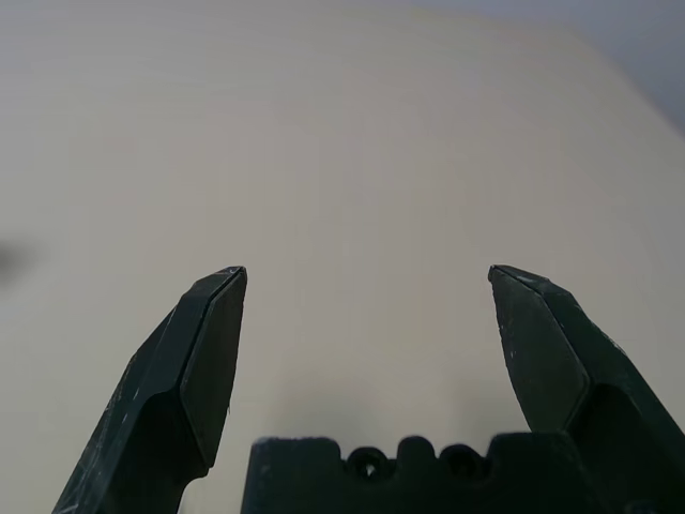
<question>Point (562, 347) from point (489, 230), distance? (Unit: centimeters) Answer in JSON.</question>
<answer>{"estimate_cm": 22.1}</answer>
<question>How far from the camera would you say point (489, 230) is? (Unit: centimeters) Answer in JSON.</question>
<answer>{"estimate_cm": 29.4}</answer>
<question>Give me the range from the camera to point (424, 169). (Unit: centimeters) Answer in JSON.</question>
<answer>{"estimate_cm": 34.7}</answer>
<question>camera to point (648, 351) distance pls
(Unit: centimeters) Answer in JSON.</question>
<answer>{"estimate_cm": 22.6}</answer>
<question>Distance of point (440, 81) from the lens? (Unit: centimeters) Answer in JSON.</question>
<answer>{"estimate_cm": 50.8}</answer>
